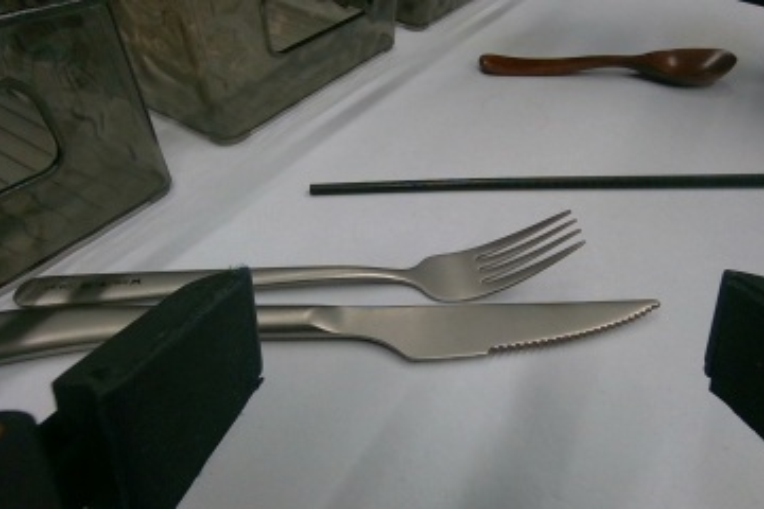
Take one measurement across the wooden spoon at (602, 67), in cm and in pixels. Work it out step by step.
Actual span ≈ 17.3 cm
Opposite edges: (480, 67), (731, 67)
Span in pixels = 731 − 480 = 251 px
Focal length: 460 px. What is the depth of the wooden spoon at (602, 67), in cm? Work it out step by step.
Depth = focal length × actual span / span in pixels = 460 × 17.3 / 251 = 31.7 cm
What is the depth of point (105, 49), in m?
0.149
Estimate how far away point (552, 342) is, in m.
0.164
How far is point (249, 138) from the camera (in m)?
0.224
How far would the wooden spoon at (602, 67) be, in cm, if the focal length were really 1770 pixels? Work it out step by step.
Depth = focal length × actual span / span in pixels = 1770 × 17.3 / 251 = 122.0 cm
